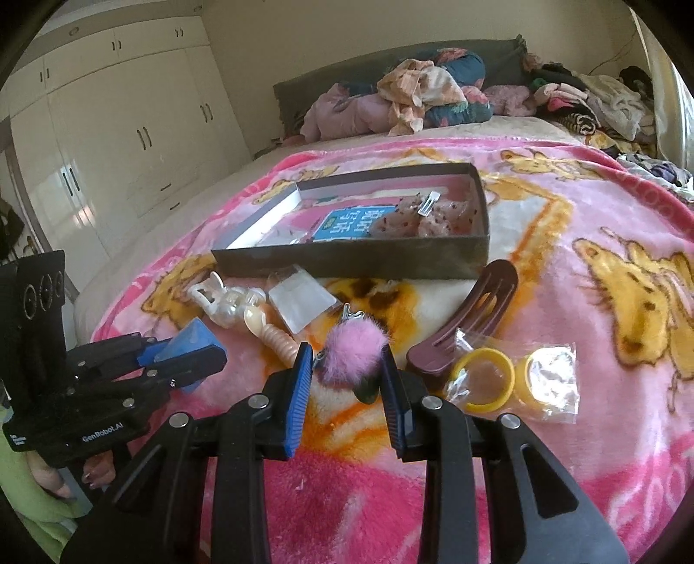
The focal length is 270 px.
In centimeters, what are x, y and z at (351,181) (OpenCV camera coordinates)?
(1.0, -16.9, 41.4)

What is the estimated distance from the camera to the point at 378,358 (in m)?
0.110

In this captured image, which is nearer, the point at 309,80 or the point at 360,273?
the point at 360,273

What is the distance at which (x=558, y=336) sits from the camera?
0.128 meters

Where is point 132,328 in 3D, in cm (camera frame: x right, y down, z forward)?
(-32.3, 6.5, 30.7)

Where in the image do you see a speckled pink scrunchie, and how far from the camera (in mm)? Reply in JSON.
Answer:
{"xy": [434, 217], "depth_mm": 243}

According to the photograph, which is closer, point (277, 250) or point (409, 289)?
point (409, 289)

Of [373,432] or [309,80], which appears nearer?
[373,432]

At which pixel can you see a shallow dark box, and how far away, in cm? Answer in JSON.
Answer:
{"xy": [347, 263], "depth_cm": 22.9}

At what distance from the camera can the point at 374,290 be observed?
0.216 meters

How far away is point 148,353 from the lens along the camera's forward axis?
14.2cm

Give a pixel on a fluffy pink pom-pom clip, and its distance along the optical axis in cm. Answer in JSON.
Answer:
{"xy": [354, 356], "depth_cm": 10.8}

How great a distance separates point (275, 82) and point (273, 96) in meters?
0.157

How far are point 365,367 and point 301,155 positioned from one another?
86.3cm

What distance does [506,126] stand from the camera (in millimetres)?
809

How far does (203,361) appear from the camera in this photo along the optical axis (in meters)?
0.138

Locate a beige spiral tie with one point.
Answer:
(278, 341)

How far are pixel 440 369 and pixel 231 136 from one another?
10.350 ft

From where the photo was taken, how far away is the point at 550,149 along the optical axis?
418 millimetres

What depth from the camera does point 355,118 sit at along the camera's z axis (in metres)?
1.176

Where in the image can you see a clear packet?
(299,304)

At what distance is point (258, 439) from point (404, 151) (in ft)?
2.121

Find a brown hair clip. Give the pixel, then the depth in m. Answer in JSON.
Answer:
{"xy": [469, 321], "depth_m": 0.161}
